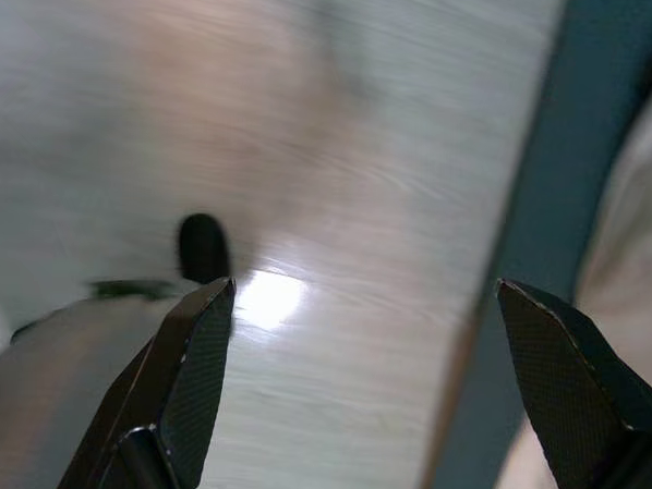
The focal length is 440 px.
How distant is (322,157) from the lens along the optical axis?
604 millimetres

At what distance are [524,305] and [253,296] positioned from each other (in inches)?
22.93

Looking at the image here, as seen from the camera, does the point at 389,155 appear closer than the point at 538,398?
No

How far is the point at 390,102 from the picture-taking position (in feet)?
1.958

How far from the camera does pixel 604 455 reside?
0.070m

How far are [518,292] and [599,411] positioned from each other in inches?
1.33

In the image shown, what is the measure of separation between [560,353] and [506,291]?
0.027 m

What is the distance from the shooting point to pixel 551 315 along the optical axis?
86 millimetres

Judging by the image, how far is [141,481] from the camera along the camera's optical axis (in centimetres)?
7.0

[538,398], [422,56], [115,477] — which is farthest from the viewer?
[422,56]

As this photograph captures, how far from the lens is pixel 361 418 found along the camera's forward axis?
0.735 meters

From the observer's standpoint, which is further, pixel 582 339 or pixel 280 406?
pixel 280 406

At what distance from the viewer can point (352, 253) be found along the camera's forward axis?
65.9 cm

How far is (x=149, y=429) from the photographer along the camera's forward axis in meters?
0.067

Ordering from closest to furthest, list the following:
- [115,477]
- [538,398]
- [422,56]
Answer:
1. [115,477]
2. [538,398]
3. [422,56]

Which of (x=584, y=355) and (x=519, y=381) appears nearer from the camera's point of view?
(x=584, y=355)

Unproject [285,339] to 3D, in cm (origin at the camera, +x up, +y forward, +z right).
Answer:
(-14.4, 67.4, -6.2)

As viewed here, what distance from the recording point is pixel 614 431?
0.068 m

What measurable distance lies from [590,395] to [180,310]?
7.6 cm

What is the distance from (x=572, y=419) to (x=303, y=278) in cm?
58.6

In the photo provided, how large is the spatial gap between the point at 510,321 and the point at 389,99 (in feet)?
1.763

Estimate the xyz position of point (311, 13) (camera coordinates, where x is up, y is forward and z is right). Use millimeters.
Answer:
(305, 575, -19)

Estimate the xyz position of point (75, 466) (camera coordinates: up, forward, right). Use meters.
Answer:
(-0.031, 0.064, -0.035)
